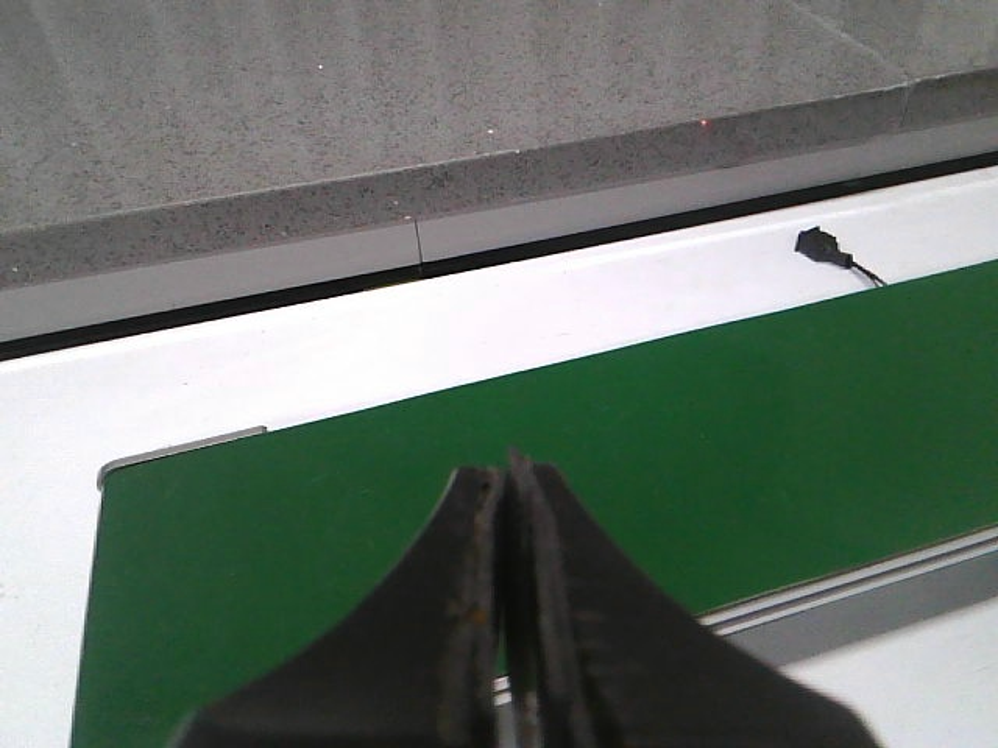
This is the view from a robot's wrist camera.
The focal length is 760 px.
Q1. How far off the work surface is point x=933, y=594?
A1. 2.4 cm

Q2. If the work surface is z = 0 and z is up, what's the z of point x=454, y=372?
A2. 0.0 cm

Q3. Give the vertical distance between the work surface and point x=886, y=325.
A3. 6.9 cm

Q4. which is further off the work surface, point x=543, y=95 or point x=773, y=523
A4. Point x=543, y=95

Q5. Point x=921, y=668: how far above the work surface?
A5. 0.0 cm

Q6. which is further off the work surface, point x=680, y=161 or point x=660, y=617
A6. Point x=660, y=617

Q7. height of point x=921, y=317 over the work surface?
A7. 6.8 cm

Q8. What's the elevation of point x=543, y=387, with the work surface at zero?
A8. 6.6 cm

